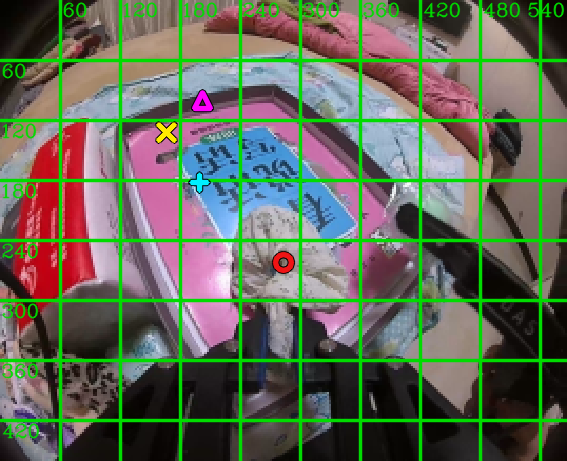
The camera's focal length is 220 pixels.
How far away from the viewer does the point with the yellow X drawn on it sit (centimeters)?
Its depth is about 20.3 cm.
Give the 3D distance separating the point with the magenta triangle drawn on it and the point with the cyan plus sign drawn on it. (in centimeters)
That's roughly 13.6 cm.
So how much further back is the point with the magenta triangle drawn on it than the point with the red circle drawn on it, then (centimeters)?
Looks like 10.2 cm.
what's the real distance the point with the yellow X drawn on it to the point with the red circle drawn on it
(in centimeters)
Just about 21.7 cm.
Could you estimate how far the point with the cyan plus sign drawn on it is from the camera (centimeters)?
The camera is 18.2 cm from the point with the cyan plus sign drawn on it.
